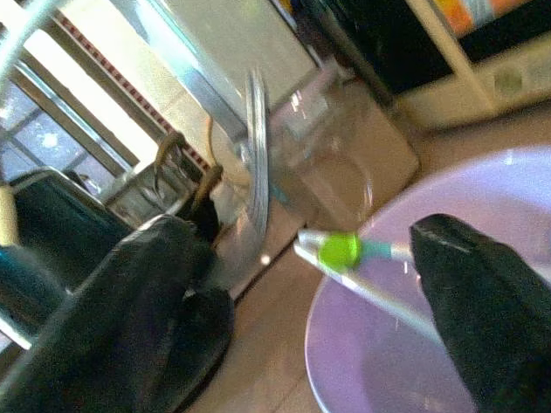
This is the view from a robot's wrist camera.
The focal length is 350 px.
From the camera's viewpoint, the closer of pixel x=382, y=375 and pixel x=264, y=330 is pixel x=382, y=375.
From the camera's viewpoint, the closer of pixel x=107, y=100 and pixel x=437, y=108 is pixel x=437, y=108.
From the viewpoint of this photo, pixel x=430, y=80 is twelve inches away.
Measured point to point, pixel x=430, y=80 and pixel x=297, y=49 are five inches apart.
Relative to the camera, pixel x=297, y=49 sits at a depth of twelve inches.
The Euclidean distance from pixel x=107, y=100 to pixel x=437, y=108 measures twenty-seven inches.
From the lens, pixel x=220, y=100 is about thirteen inches away.
